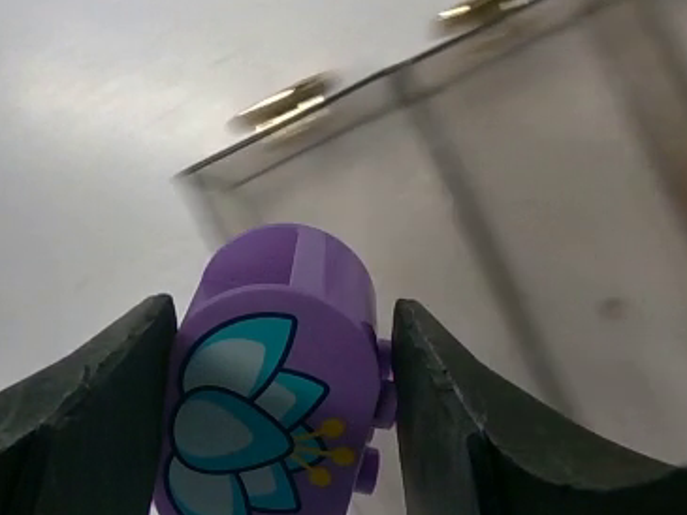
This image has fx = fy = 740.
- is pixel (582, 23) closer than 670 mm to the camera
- Yes.
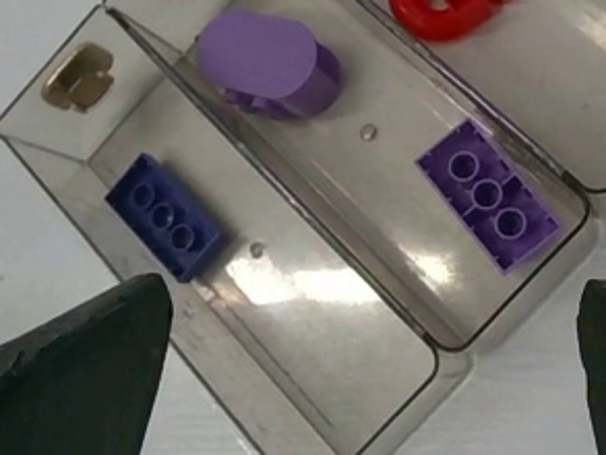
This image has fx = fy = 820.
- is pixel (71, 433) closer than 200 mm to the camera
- Yes.
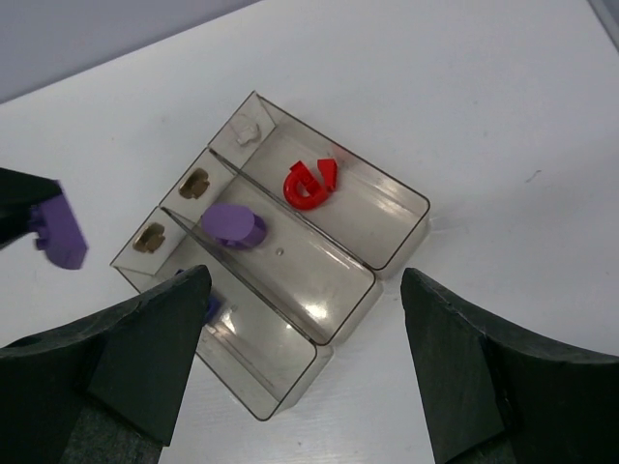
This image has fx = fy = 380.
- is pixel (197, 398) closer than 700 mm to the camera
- Yes.
